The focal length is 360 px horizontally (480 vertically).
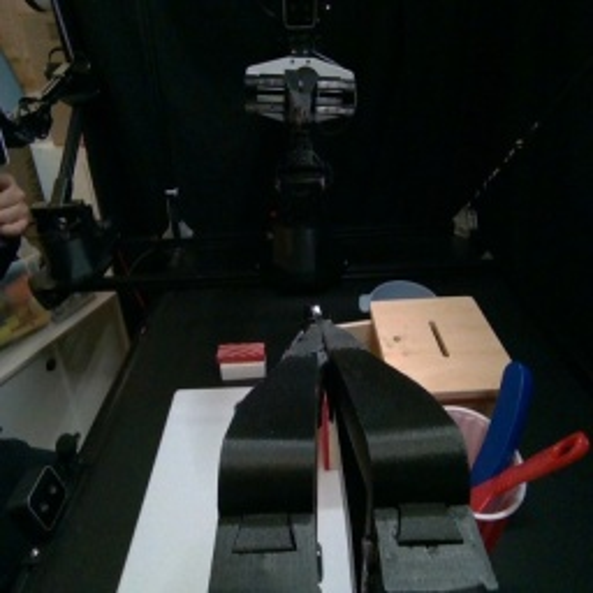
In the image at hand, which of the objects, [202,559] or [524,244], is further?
[524,244]

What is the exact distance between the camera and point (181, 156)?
878 mm

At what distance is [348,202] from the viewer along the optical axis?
0.924m

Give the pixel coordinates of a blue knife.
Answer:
[503,418]

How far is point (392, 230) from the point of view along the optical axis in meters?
0.921

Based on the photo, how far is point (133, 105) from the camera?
32.68 inches

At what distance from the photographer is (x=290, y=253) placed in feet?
2.147

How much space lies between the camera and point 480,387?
1.327 feet

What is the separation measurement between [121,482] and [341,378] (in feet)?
1.414

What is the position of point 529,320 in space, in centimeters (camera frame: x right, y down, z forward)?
(41.6, 3.2, 64.9)

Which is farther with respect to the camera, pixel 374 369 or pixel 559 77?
pixel 559 77

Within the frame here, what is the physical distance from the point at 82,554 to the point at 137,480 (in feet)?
0.253

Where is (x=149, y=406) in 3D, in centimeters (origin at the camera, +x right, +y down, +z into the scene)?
(-21.6, 11.8, 52.0)

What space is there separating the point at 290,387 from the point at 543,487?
1.520 feet

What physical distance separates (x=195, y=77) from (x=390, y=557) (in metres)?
0.894

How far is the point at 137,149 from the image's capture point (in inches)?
33.85

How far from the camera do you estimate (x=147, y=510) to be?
0.408m

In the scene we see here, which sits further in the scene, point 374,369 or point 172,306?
point 172,306
